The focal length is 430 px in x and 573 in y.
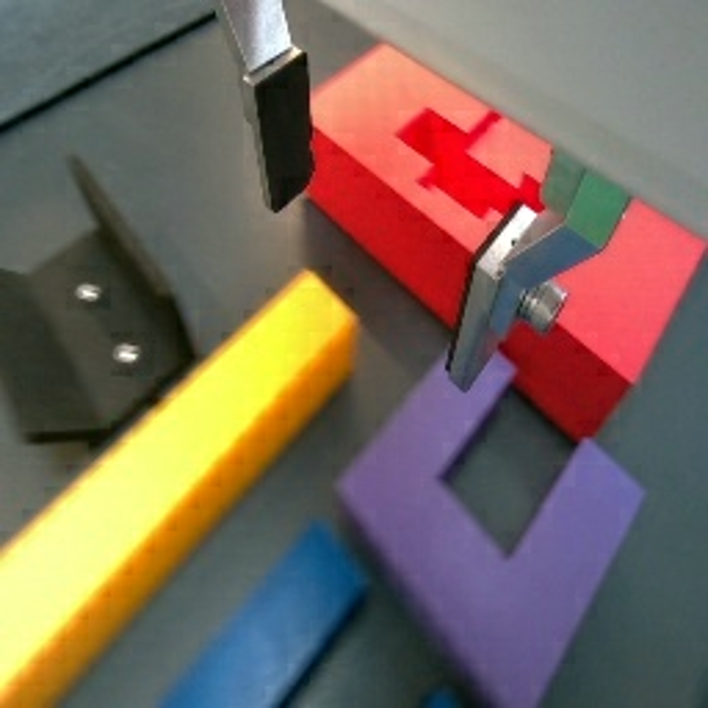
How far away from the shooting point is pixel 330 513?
222mm

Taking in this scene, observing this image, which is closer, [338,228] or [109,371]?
[109,371]

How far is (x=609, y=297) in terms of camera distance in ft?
0.697

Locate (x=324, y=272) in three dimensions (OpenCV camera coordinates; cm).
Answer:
(-1.4, -4.1, 29.4)

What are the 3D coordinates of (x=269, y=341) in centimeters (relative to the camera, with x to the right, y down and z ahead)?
(-4.0, -0.5, 22.3)

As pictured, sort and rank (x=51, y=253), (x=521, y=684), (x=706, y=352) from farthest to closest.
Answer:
(x=51, y=253)
(x=706, y=352)
(x=521, y=684)

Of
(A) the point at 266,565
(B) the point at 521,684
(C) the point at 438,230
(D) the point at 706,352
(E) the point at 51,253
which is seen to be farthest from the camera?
(E) the point at 51,253

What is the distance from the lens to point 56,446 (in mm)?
239

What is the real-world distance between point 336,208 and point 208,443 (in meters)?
0.159

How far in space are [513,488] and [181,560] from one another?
172 mm

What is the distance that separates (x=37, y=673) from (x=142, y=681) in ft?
0.133

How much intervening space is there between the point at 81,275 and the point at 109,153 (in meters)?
0.110

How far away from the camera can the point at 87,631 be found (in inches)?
7.06

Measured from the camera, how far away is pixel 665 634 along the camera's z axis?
19.7 centimetres

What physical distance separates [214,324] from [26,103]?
257mm

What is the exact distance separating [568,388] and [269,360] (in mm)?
153

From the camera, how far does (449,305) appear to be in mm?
259

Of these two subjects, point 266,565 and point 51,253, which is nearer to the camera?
point 266,565

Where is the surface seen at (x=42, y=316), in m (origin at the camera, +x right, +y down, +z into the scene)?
(-0.189, -0.017, 0.267)

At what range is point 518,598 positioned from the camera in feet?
0.577

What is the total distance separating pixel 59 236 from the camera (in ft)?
1.020

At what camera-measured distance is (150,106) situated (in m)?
0.380

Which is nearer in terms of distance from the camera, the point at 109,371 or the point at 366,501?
the point at 366,501
